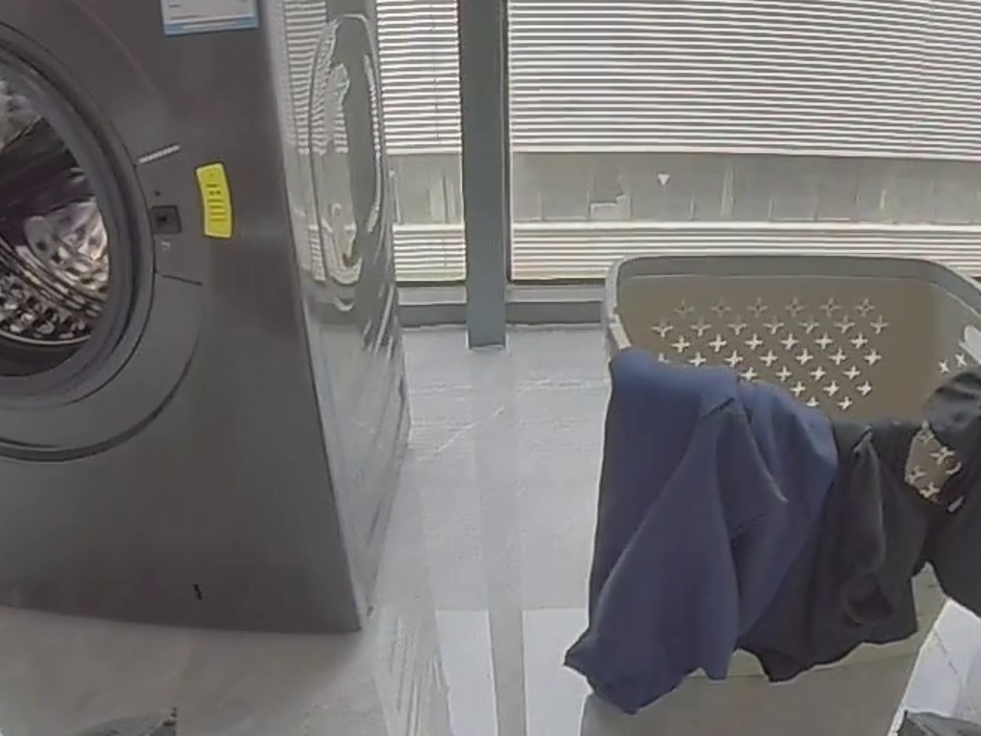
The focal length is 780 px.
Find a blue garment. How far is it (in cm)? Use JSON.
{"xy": [718, 473], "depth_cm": 52.3}
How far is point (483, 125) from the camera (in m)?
1.14
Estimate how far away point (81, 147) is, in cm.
51.2
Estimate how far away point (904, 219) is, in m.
1.39
